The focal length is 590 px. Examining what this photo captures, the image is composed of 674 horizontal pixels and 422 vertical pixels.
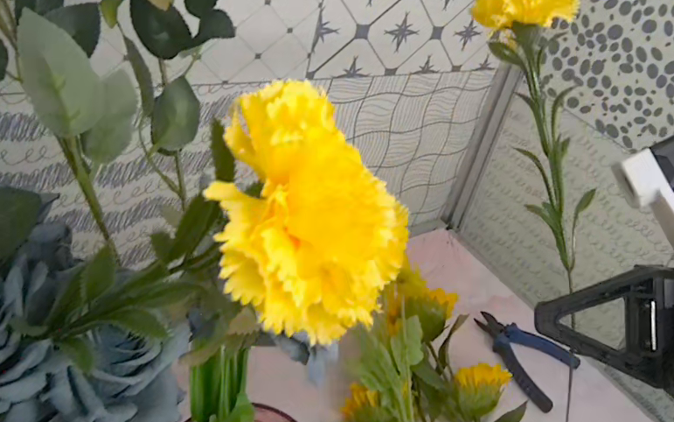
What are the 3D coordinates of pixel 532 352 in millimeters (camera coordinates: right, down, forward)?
(275, 182, 815)

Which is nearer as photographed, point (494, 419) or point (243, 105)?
point (243, 105)

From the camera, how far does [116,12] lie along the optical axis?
1.056ft

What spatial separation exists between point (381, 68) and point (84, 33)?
19.56 inches

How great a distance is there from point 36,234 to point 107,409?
8.6cm

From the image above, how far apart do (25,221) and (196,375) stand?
0.400ft

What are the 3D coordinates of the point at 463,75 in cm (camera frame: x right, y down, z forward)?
(19.3, -19.3, 86.3)

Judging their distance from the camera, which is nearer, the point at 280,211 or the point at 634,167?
the point at 280,211

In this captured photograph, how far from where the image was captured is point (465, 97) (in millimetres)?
897

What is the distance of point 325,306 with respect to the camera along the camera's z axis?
0.534ft

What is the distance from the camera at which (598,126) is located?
0.821 m

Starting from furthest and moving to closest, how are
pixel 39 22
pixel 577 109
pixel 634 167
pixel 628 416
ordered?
1. pixel 577 109
2. pixel 628 416
3. pixel 634 167
4. pixel 39 22

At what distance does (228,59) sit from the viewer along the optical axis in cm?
60.7

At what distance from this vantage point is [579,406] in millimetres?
758

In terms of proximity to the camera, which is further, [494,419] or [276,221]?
[494,419]

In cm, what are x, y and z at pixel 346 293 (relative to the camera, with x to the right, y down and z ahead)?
(0.3, 2.0, 15.9)

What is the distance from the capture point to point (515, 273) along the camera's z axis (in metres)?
1.002

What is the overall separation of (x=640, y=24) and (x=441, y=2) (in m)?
0.275

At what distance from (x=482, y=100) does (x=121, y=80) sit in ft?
2.398

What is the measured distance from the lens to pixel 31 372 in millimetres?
237

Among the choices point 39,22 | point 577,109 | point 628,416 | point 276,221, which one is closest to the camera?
point 276,221

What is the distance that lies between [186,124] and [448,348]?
0.553m

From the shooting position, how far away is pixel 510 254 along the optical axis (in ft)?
3.293
